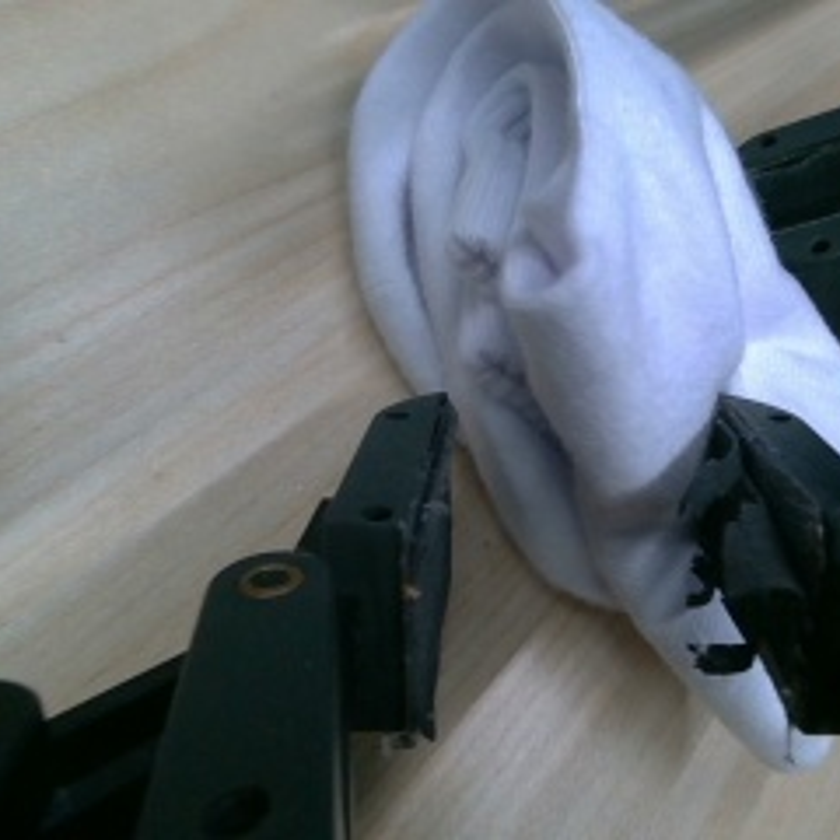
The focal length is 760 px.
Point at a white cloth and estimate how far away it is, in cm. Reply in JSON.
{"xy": [582, 299], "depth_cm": 7.7}
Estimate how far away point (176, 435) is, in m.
0.101
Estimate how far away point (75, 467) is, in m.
0.094
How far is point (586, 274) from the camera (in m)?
0.076
